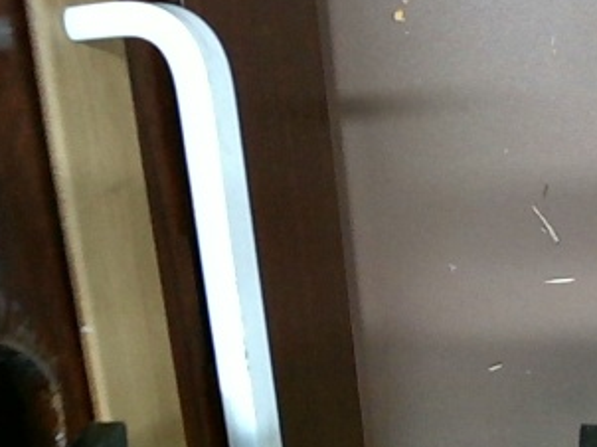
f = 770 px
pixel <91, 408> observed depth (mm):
177
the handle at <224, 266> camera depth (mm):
168
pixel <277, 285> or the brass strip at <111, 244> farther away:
pixel <277, 285>
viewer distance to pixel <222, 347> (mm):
173
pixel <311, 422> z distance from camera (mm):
278
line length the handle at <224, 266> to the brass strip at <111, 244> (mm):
28
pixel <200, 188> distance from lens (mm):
166
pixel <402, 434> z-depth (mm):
345
